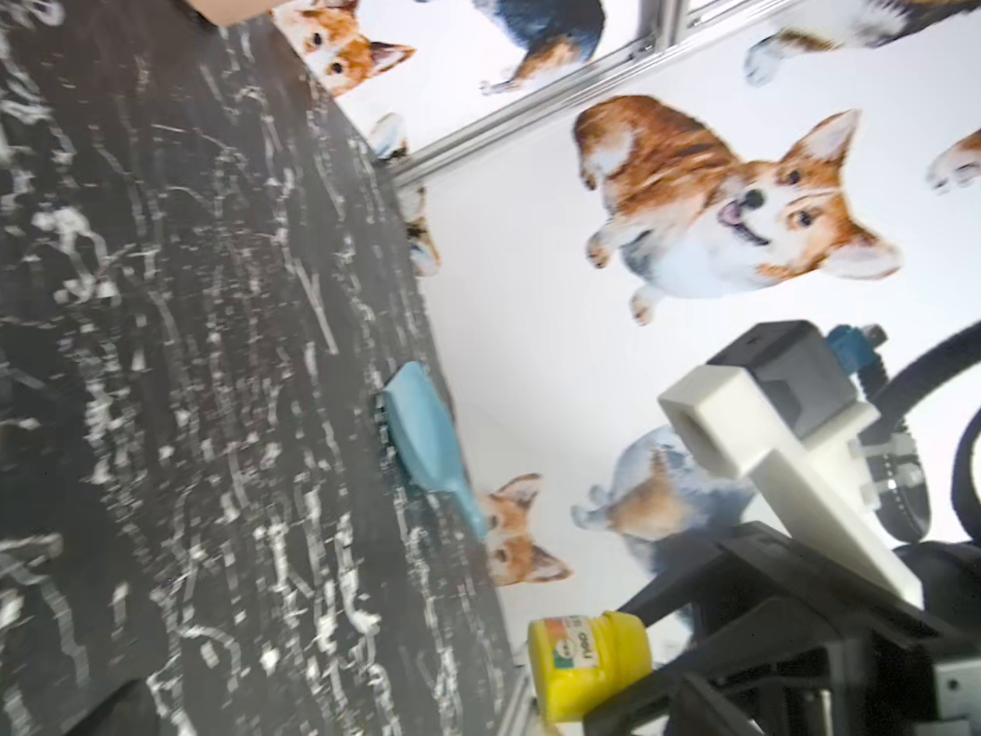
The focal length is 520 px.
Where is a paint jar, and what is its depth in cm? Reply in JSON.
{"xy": [590, 656], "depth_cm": 18.3}
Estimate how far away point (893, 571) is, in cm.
16.4
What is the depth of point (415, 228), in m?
0.837
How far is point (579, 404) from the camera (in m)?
0.745
